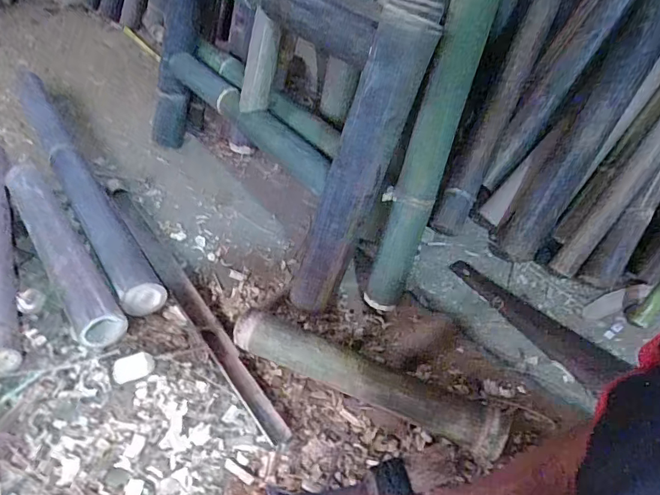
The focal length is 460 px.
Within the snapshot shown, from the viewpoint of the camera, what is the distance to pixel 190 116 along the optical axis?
116.4 cm

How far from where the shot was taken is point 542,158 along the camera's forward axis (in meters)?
0.94

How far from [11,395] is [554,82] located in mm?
1103

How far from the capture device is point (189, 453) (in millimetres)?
613

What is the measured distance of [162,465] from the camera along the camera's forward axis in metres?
0.60

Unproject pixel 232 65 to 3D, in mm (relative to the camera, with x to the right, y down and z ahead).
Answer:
(-208, -388, 970)

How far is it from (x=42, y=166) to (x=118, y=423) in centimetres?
67.6

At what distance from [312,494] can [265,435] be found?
0.10m

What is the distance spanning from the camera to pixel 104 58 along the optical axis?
60.86 inches

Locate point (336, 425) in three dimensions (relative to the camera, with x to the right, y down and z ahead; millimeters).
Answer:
(9, 257, 656)

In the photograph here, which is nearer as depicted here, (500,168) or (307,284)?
(307,284)

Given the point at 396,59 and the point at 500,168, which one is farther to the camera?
the point at 500,168

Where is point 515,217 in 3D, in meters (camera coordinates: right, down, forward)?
(0.358, -0.058, 0.879)

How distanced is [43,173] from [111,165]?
5.49 inches

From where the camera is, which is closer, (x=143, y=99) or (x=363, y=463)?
(x=363, y=463)

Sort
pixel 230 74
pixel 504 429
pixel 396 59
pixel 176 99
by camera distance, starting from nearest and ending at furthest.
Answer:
pixel 396 59 < pixel 504 429 < pixel 230 74 < pixel 176 99

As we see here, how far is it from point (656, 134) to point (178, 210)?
919 millimetres

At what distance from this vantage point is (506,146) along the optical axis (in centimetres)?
95.3

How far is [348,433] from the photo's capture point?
64.9 cm

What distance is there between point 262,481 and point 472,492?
330 mm

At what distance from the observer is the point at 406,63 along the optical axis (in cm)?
55.8

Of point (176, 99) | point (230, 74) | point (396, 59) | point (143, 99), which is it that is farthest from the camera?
point (143, 99)

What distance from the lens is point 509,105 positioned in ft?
3.02
